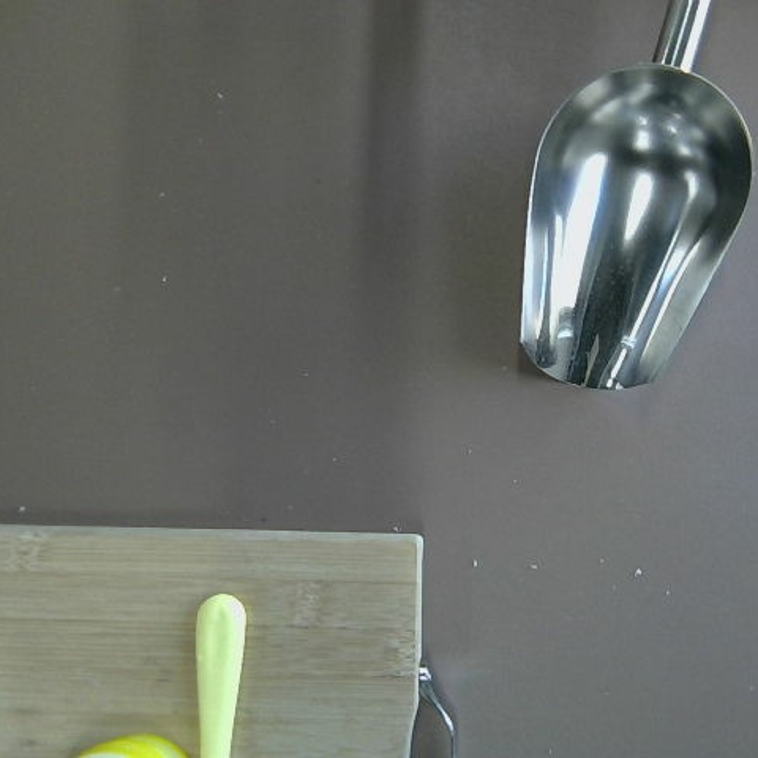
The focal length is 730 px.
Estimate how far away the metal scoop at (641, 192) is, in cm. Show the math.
True span ~ 9.5 cm
Edges: (533, 177), (744, 207)
Span in the image = sqrt((744 - 533)**2 + (207 - 177)**2) = 213 px
Distance from the camera = focal length * true span / span in the image = 730 * 9.5 / 213 = 32.6 cm
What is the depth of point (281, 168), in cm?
36.4
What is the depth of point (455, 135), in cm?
36.3
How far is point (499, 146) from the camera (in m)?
0.363
